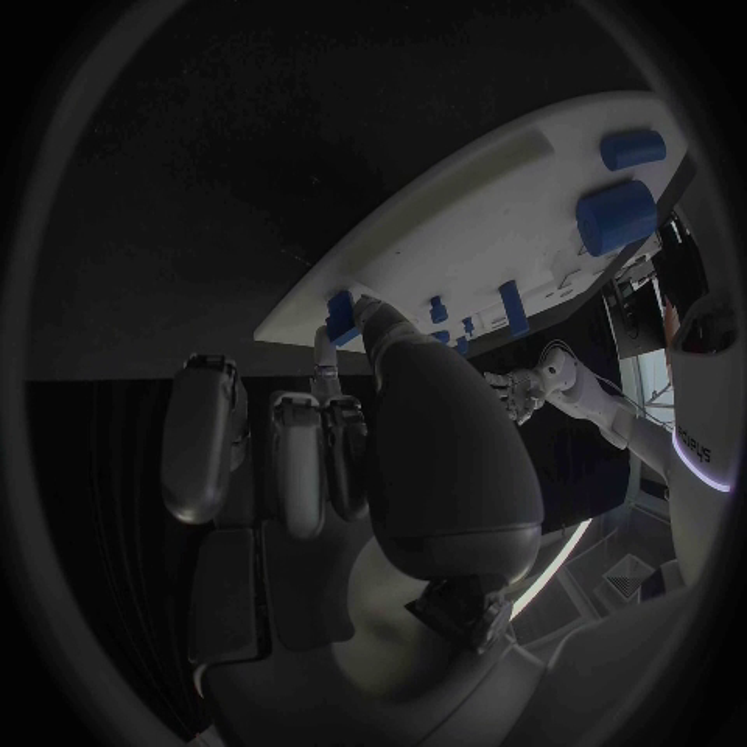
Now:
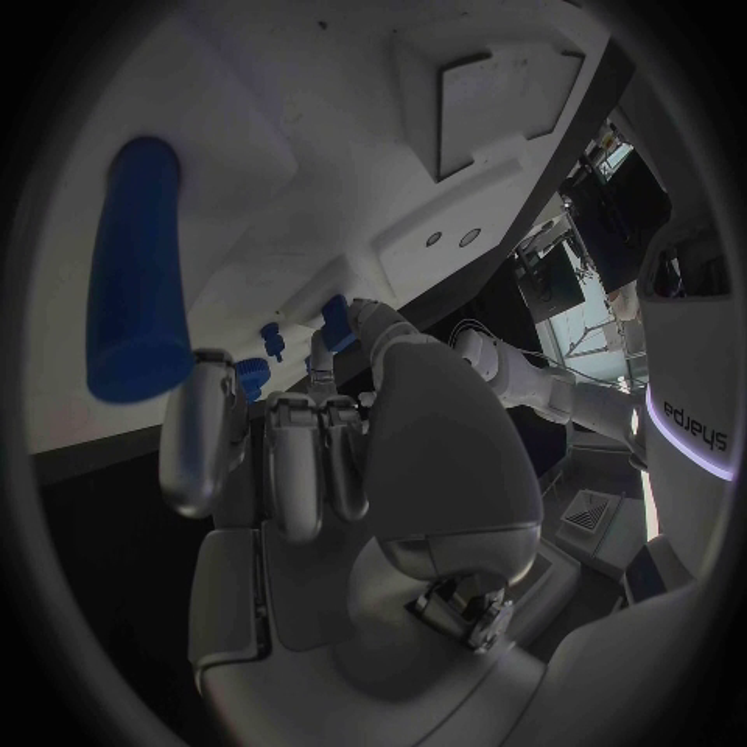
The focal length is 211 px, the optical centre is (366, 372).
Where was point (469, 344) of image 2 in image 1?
[554, 359]
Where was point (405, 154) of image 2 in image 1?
[548, 271]
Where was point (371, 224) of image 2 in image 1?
[528, 289]
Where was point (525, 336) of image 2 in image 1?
[606, 368]
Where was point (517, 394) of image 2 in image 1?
[586, 407]
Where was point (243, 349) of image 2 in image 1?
[451, 326]
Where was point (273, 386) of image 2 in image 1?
hidden
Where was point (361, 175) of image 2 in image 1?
[533, 277]
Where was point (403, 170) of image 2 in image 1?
[546, 275]
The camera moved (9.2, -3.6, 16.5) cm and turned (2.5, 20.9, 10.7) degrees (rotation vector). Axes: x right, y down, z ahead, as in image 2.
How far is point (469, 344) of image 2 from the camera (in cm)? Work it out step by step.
Match in image 1: (554, 359)
Lens distortion: too large to triangulate
Estimated depth ≈ 34.1 cm
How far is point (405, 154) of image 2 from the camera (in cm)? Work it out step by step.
Match in image 1: (548, 271)
Lens distortion: too large to triangulate
Estimated depth ≈ 7.0 cm
